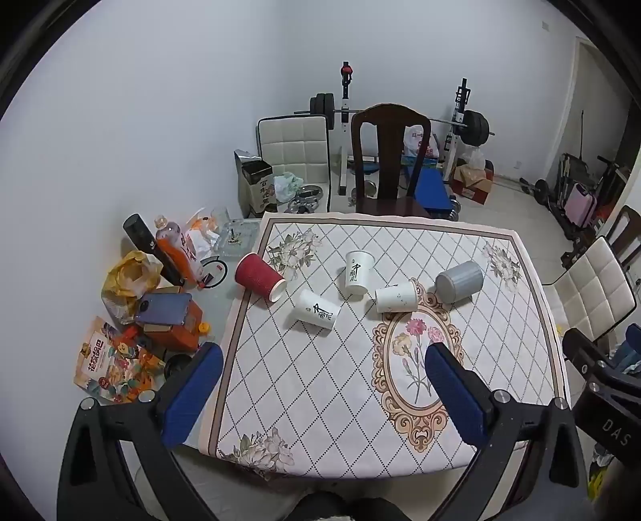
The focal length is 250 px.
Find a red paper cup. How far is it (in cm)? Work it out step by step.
Location: (254, 273)
Edge pixels: (238, 263), (284, 290)
Apparent size = sqrt((284 - 238)**2 + (290 - 263)**2) = 53 px
Real size ~ 12.4 cm
Depth = focal length * real size / apparent size = 250 * 12.4 / 53 = 58.5 cm
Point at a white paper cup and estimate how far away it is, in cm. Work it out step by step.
Location: (312, 308)
Edge pixels: (297, 302), (336, 318)
Apparent size = sqrt((336 - 297)**2 + (318 - 302)**2) = 42 px
Real size ~ 8.5 cm
Depth = focal length * real size / apparent size = 250 * 8.5 / 42 = 50.6 cm
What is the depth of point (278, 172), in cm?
136.7
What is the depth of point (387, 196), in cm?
128.5
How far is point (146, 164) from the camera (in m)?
0.491
